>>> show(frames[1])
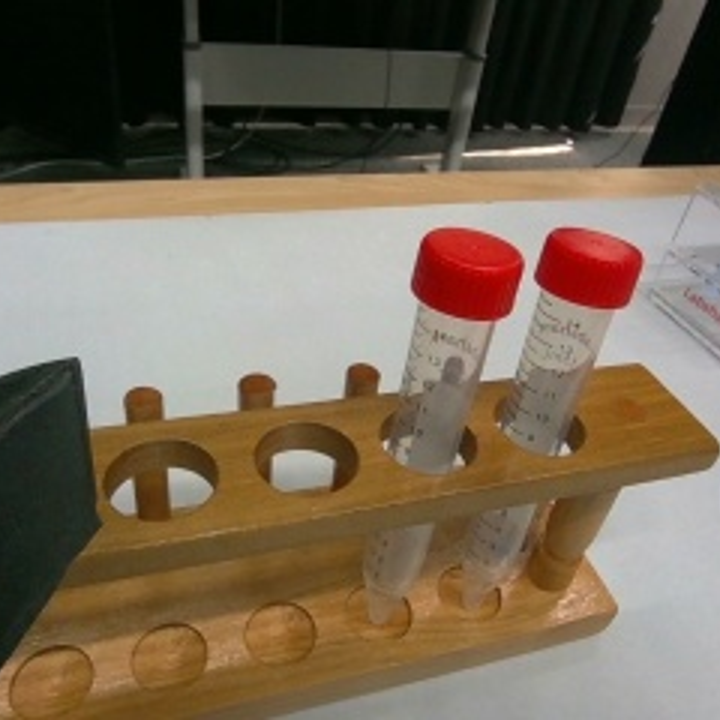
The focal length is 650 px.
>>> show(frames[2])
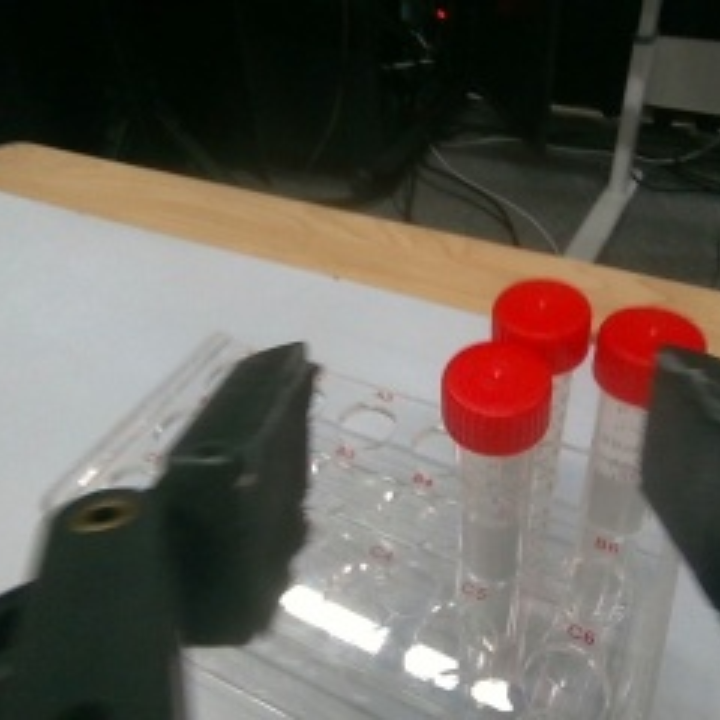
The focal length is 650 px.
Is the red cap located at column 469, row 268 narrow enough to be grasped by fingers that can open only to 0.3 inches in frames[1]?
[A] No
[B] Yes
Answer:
[A]
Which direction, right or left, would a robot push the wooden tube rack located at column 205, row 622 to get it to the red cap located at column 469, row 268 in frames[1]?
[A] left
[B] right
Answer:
[B]
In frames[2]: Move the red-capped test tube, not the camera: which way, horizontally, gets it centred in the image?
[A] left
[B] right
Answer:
[A]
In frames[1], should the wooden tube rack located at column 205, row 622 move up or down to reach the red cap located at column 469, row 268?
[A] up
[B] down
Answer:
[A]
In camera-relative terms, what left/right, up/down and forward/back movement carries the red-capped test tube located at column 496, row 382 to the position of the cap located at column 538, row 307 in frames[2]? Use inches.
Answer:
0.4 inches right / 0.6 inches up / 0.6 inches forward.
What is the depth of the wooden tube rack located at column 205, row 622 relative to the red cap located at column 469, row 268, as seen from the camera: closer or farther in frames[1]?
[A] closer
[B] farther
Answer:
[B]
